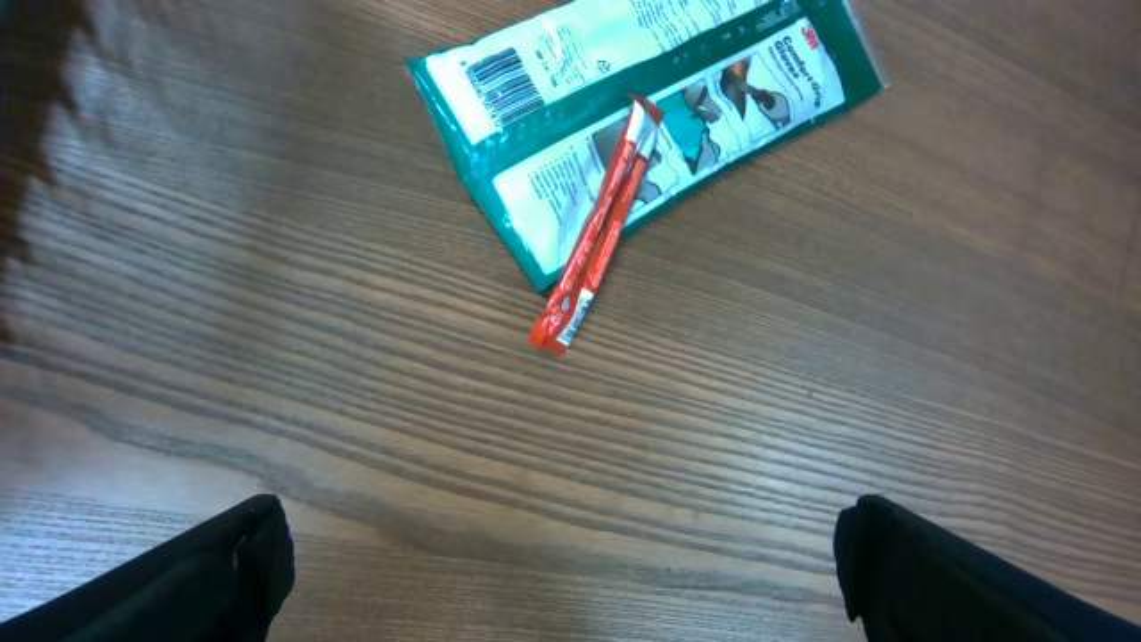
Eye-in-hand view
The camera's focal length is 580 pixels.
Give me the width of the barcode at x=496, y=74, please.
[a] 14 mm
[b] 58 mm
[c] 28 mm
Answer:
[c] 28 mm
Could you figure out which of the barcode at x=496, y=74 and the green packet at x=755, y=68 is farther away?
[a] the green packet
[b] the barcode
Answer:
[a] the green packet
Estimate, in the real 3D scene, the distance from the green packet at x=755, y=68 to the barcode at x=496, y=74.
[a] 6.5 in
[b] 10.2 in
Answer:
[a] 6.5 in
